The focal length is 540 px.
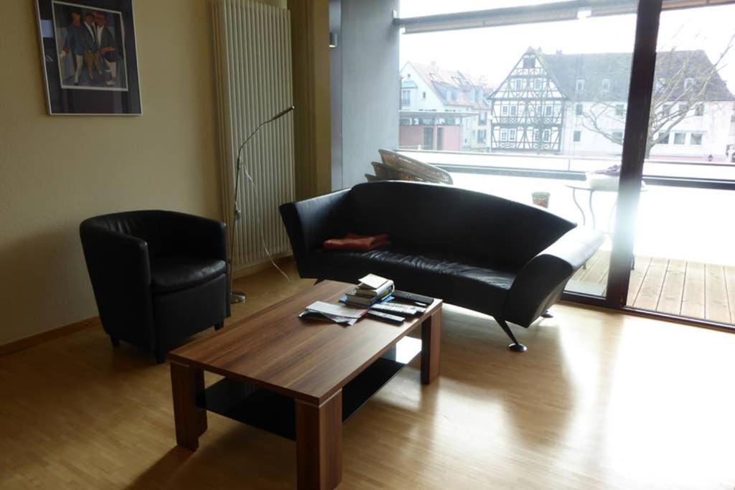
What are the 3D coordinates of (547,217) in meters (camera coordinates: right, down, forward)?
(1.13, -0.17, 3.38)

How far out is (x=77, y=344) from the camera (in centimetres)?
315

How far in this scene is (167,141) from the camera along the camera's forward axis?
3.73 metres

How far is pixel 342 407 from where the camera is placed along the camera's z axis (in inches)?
83.6

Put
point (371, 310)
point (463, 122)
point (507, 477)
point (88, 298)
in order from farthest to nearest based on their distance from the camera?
point (463, 122) → point (88, 298) → point (371, 310) → point (507, 477)

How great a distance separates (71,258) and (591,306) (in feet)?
11.3

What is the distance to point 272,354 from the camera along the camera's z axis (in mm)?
2100

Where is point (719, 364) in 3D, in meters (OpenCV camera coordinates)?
(1.93, 0.65, 2.95)

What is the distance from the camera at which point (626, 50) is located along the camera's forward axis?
3445 mm

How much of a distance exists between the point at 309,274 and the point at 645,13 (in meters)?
2.71

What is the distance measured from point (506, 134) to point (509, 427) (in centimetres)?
243

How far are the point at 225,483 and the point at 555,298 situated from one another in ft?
7.12

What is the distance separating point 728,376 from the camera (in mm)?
2811

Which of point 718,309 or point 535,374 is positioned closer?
point 535,374

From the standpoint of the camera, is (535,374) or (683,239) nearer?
(535,374)

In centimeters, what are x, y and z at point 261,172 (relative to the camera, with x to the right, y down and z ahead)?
(-85, -58, 433)

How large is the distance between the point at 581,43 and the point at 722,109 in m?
0.97

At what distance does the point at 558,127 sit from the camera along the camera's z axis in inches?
150

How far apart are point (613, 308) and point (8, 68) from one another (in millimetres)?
3948

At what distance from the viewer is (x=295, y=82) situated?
459 centimetres

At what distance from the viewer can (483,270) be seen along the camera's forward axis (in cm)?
329

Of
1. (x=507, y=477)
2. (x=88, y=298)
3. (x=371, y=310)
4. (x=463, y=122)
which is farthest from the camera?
(x=463, y=122)

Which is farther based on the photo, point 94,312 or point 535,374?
point 94,312
